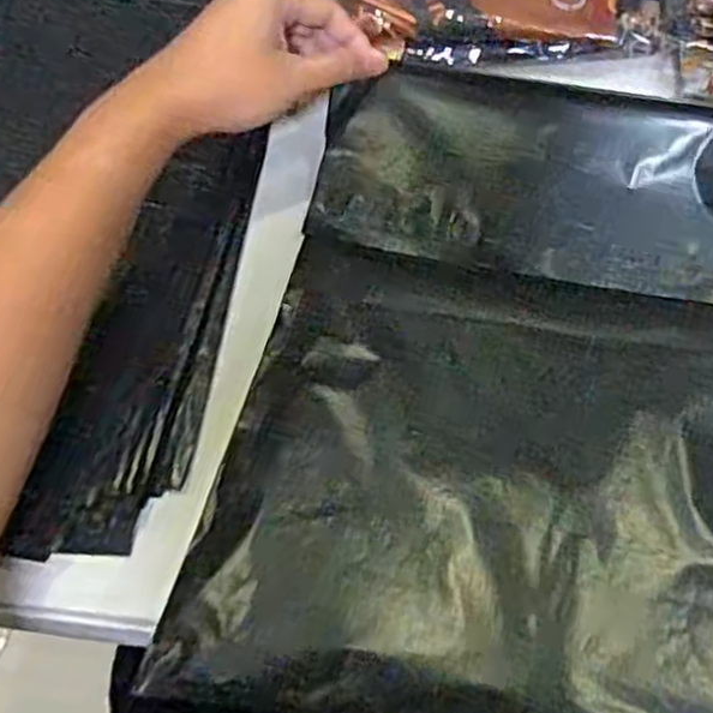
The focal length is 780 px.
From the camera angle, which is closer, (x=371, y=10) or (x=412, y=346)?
(x=412, y=346)

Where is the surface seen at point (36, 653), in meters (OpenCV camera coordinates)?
(-0.394, 0.365, 1.208)

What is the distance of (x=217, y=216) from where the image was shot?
1.608 ft

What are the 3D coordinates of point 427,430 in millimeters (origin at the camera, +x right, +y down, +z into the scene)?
(38, 36, 418)

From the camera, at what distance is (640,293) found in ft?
1.430

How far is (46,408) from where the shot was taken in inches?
15.84

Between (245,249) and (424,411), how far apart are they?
0.155m

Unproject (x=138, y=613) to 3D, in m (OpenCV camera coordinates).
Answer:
(-0.093, 0.111, 0.411)

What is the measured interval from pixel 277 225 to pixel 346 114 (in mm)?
81

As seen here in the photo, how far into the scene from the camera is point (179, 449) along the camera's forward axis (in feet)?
1.458

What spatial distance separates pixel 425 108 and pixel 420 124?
11 millimetres

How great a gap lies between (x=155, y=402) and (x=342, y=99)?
0.670ft

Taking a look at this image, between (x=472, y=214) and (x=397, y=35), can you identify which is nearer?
(x=472, y=214)

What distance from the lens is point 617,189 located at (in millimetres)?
445

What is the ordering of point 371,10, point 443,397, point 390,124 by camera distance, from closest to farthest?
point 443,397
point 390,124
point 371,10

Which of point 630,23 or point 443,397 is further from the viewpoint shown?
point 630,23

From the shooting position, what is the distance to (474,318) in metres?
0.440

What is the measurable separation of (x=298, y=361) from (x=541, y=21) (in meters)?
0.278

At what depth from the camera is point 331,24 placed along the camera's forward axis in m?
0.453

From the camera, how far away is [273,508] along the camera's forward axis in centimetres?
41.7

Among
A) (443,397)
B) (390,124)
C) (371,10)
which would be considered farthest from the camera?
(371,10)

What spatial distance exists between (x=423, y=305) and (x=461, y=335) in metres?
0.029

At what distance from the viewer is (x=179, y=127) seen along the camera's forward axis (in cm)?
41.9
